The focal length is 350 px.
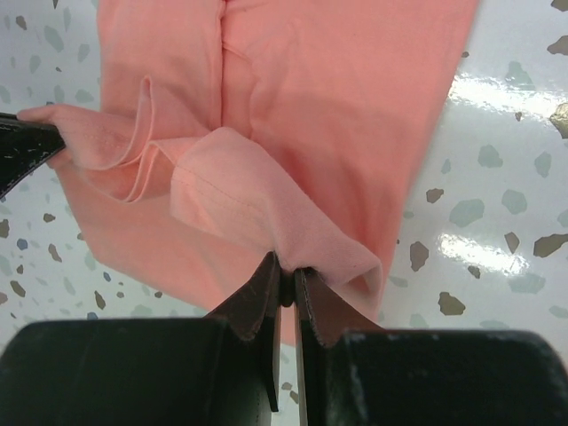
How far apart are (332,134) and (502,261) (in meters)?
0.132

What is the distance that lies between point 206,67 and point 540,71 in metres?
0.193

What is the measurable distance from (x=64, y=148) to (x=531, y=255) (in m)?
0.276

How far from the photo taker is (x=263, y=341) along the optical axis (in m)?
0.068

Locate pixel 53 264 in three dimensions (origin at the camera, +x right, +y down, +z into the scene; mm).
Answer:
(-231, 45, 336)

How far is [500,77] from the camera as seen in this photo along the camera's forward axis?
0.615 feet

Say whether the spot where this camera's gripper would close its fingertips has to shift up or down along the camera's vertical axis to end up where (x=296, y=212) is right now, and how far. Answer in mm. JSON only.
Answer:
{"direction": "up", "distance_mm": 20}

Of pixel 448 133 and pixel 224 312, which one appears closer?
pixel 224 312

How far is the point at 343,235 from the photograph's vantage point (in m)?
0.138

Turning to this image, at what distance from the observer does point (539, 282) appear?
0.212 m

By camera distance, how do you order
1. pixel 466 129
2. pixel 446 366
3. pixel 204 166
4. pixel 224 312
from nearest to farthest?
1. pixel 446 366
2. pixel 224 312
3. pixel 204 166
4. pixel 466 129

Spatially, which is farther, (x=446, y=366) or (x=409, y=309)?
(x=409, y=309)

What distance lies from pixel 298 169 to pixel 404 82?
8.1cm

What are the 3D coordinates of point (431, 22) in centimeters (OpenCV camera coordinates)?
(7.7, -10.7, 18.9)

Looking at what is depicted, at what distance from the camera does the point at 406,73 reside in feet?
0.656

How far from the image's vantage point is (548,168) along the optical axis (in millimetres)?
193

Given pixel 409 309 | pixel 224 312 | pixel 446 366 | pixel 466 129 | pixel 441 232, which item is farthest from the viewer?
pixel 409 309

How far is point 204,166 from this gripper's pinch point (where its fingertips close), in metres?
0.055

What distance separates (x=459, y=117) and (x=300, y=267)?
0.141 meters

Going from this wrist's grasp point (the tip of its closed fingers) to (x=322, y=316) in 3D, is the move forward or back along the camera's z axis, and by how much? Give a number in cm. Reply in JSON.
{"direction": "back", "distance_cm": 7.0}

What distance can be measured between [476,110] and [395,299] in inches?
5.14

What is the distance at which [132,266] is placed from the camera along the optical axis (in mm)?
266

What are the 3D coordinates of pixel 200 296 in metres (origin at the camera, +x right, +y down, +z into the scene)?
(-0.066, 0.057, 0.254)

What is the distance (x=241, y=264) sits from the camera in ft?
0.711

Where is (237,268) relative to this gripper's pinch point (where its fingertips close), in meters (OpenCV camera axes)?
(-0.032, 0.014, 0.071)

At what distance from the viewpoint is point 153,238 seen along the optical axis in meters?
0.246

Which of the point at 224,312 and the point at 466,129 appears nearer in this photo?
the point at 224,312
